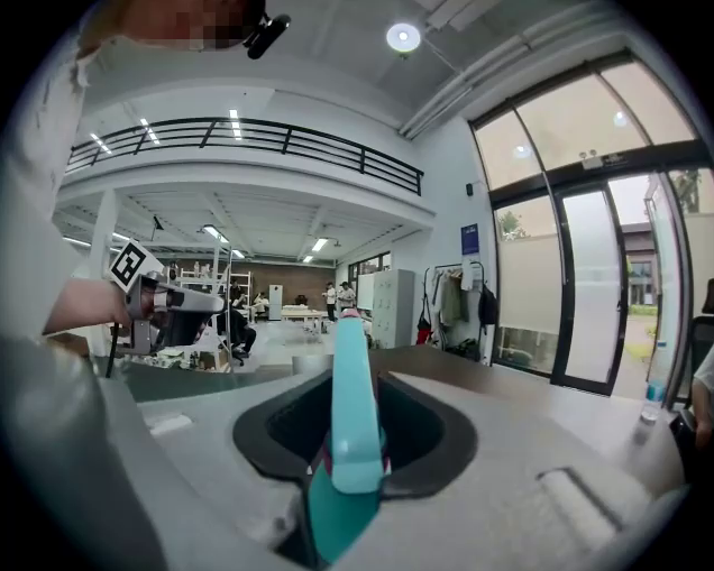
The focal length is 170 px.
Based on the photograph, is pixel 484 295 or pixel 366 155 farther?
pixel 366 155

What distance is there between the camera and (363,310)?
5.815 meters

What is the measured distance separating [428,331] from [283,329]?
452.2 cm

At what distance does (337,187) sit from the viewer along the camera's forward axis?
214.8 centimetres

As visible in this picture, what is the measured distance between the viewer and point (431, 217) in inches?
112.24

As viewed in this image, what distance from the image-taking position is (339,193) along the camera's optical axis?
2163mm

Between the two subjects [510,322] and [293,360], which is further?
[510,322]

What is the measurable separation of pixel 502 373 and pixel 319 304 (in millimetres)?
5987

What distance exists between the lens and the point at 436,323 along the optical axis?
2.409 m

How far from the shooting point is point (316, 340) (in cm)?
433.0

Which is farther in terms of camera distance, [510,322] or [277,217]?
[277,217]

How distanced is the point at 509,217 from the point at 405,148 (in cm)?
258.6

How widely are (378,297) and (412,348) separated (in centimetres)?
271.8

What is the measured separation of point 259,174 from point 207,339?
7.356 ft

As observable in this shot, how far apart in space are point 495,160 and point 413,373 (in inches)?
131.15

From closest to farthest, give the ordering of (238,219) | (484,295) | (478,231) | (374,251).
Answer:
(484,295), (478,231), (238,219), (374,251)

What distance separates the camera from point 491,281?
6.352ft

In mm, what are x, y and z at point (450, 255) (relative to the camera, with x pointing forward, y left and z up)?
(2512, -1507, 495)

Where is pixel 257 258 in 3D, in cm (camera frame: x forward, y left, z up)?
(547.6, 348.9, 95.9)

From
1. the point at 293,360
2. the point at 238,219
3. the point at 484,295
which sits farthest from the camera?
the point at 238,219

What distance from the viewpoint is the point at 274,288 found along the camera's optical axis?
18.773ft

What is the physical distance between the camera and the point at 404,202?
2601mm

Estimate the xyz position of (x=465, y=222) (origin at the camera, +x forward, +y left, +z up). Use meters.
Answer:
(2.265, -1.656, 0.975)
